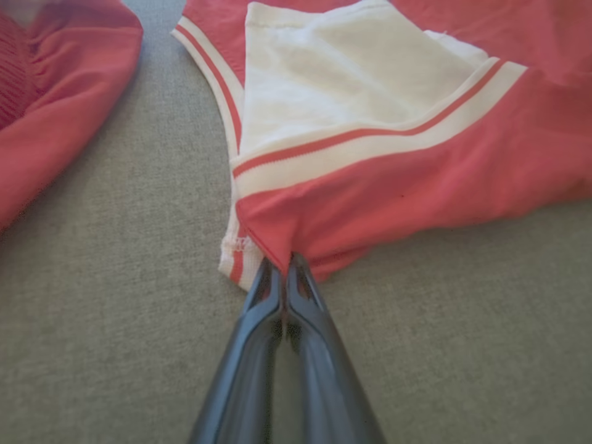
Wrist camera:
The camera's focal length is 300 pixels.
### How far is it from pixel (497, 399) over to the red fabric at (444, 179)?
7.9 cm

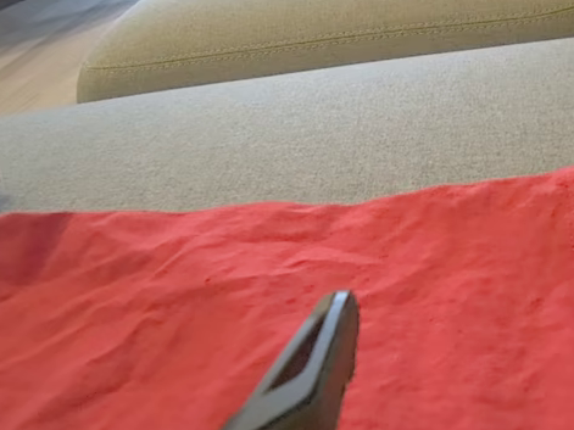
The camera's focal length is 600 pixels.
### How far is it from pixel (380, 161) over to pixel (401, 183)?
2.3 cm

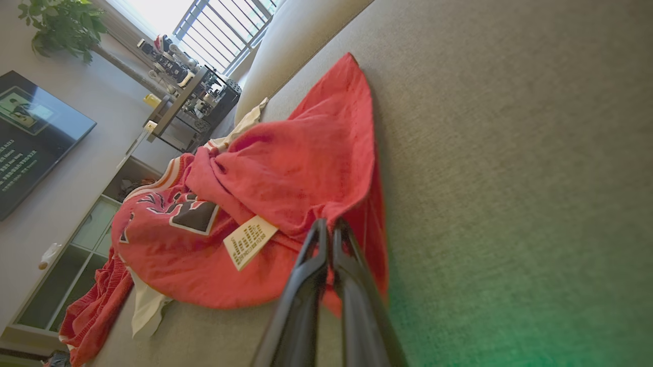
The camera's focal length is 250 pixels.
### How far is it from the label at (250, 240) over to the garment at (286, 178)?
4.1 cm

